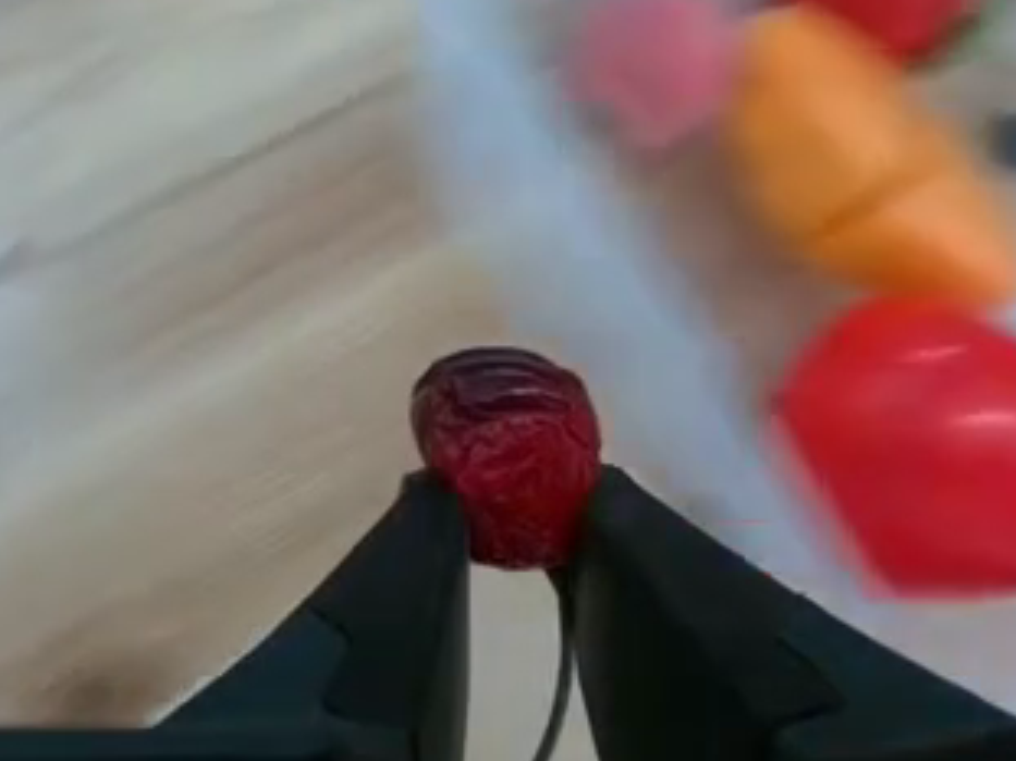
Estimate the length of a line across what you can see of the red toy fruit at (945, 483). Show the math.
Real size ≈ 4.7 cm
Endpoints: (894, 590), (1015, 340)
Apparent size = sqrt((1015 - 894)^2 + (590 - 340)^2) = 278 px
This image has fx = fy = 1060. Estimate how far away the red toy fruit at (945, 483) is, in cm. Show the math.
Distance from the camera = focal length * real size / apparent size = 1060 * 4.7 / 278 = 17.9 cm
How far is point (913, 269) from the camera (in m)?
0.197
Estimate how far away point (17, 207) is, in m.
0.184
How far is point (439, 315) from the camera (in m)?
0.204
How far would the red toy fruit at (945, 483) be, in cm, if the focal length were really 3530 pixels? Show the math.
Distance from the camera = focal length * real size / apparent size = 3530 * 4.7 / 278 = 59.7 cm
